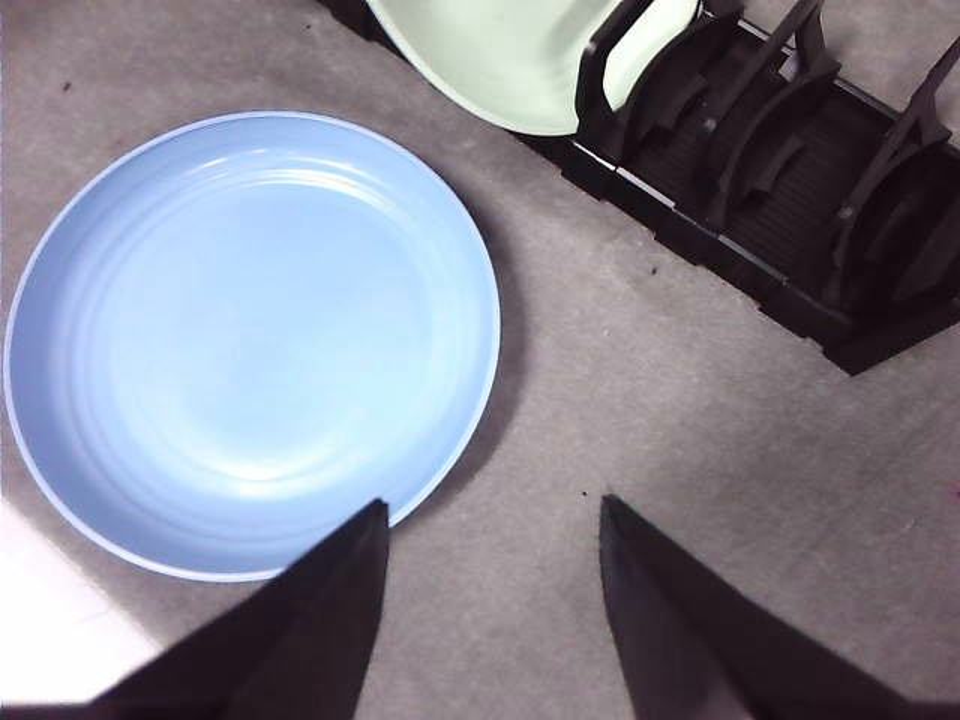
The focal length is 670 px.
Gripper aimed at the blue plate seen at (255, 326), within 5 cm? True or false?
False
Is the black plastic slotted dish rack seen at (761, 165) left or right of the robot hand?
Right
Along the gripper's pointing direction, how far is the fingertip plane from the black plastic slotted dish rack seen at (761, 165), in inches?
9 in
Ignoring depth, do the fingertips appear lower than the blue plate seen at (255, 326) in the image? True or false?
True
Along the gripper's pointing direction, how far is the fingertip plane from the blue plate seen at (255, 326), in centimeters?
18 cm
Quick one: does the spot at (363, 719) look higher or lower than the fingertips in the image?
Lower
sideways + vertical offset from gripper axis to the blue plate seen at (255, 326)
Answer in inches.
4 in to the left, 1 in down
